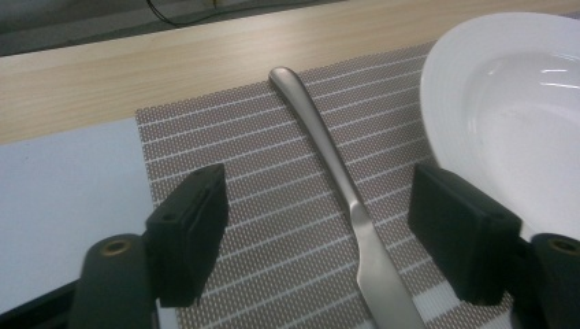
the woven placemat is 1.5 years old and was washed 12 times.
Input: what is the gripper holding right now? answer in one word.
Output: nothing
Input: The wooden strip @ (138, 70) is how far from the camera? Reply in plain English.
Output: 0.216 m, roughly.
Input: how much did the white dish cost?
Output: i can't tell its price from a photo.
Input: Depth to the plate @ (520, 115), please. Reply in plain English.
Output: 0.191 m from the camera.
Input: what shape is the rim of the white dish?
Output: the rim looks round.
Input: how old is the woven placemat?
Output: 1.5 years old
